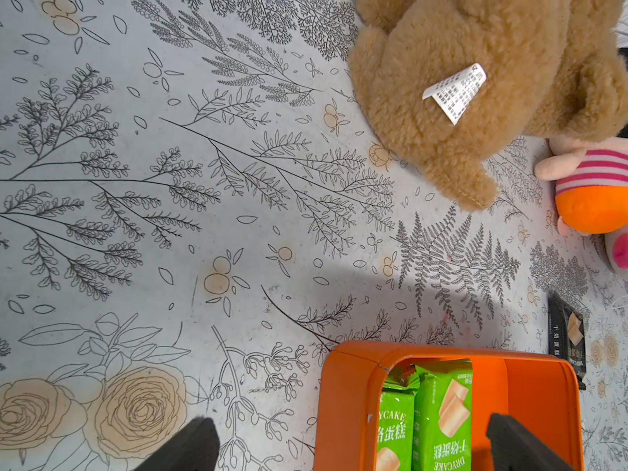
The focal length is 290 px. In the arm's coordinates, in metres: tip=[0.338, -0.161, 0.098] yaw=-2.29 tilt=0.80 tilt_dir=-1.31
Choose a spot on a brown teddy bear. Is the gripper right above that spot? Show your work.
Brown teddy bear: pixel (421, 38)
Going straight down, the gripper lands at: (270, 379)
Offset right in the picture ~ 0.059 m
Offset up in the picture ~ 0.179 m
Picture right, in the arm's axes = (cos(yaw), sin(yaw)) = (cos(-2.29), sin(-2.29)) = (-0.659, -0.752)
Picture up, in the arm's axes = (-sin(yaw), cos(yaw)) = (0.752, -0.659)
Move = offset right * picture right + offset up * picture up = 0.059 * (-0.659, -0.752) + 0.179 * (0.752, -0.659) = (0.096, -0.162) m
New position = tip + move = (0.338, -0.161) + (0.096, -0.162) = (0.434, -0.323) m
Distance to move = sqrt(0.096**2 + (-0.162)**2) = 0.188 m
Lined up (within 0.02 m)? 0.188 >= 0.02, so no
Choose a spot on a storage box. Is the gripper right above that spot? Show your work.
Storage box: pixel (525, 386)
Going straight down, the gripper lands at: (270, 379)
Offset right in the picture ~ 0.215 m
Offset up in the picture ~ -0.022 m
Picture right, in the arm's axes = (cos(yaw), sin(yaw)) = (cos(-2.29), sin(-2.29)) = (-0.659, -0.752)
Picture up, in the arm's axes = (-sin(yaw), cos(yaw)) = (0.752, -0.659)
Move = offset right * picture right + offset up * picture up = 0.215 * (-0.659, -0.752) + (-0.022) * (0.752, -0.659) = (-0.158, -0.147) m
New position = tip + move = (0.338, -0.161) + (-0.158, -0.147) = (0.180, -0.308) m
Distance to move = sqrt((-0.158)**2 + (-0.147)**2) = 0.216 m
Lined up (within 0.02 m)? 0.216 >= 0.02, so no
